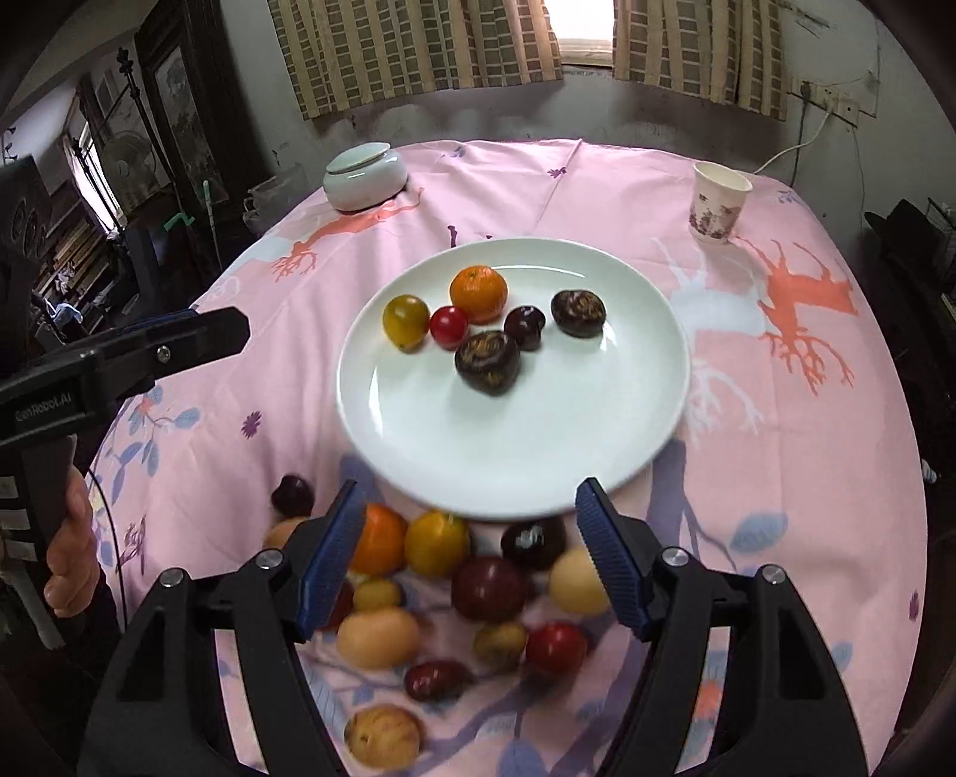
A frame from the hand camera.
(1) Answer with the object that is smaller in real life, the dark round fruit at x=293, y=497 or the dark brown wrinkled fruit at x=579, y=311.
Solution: the dark round fruit
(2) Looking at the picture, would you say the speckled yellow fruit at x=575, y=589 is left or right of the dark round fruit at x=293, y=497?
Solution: right
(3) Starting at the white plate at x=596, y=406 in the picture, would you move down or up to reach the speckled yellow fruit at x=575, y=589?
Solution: down
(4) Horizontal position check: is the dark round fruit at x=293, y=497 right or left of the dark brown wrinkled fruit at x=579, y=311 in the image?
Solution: left
